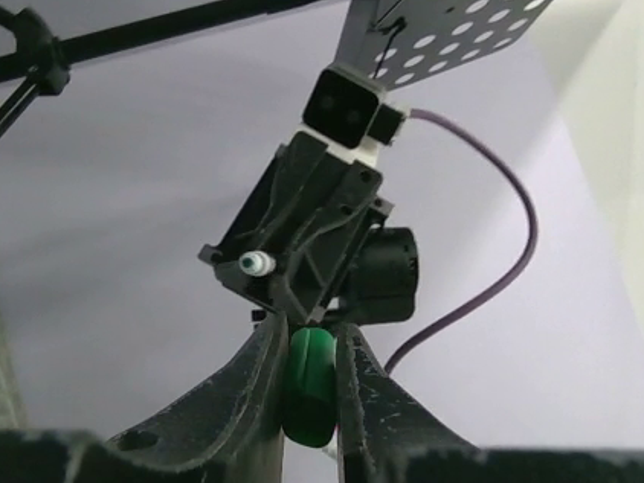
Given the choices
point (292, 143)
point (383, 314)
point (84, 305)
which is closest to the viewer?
point (292, 143)

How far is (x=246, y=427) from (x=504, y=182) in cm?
93.1

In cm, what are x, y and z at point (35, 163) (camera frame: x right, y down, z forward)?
(-40.5, -11.0, 85.6)

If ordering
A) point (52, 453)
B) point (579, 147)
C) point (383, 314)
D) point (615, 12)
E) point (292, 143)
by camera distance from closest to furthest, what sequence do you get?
point (52, 453) → point (292, 143) → point (383, 314) → point (579, 147) → point (615, 12)

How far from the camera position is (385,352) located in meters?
0.834

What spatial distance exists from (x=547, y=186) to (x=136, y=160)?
2.099 ft

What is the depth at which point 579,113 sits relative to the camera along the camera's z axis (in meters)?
1.024

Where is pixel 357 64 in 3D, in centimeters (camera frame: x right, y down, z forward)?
(3.1, -15.3, 52.2)

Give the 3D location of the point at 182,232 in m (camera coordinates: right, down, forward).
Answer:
(-0.197, -0.012, 0.851)

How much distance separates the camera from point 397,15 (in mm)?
483

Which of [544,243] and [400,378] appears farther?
[544,243]

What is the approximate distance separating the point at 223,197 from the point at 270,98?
172 millimetres

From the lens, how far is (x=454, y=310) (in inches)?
35.14

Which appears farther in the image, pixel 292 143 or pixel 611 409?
pixel 611 409

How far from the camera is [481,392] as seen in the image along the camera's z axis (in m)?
0.873

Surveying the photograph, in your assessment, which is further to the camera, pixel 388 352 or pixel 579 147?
pixel 579 147

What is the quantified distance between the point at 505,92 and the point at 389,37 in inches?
21.39

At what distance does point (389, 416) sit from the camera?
87 millimetres

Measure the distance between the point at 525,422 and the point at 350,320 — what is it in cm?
56.1

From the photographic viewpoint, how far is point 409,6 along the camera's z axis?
482 millimetres

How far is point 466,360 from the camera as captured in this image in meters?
0.881

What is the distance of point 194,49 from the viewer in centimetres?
92.3

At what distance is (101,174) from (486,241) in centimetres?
58.1
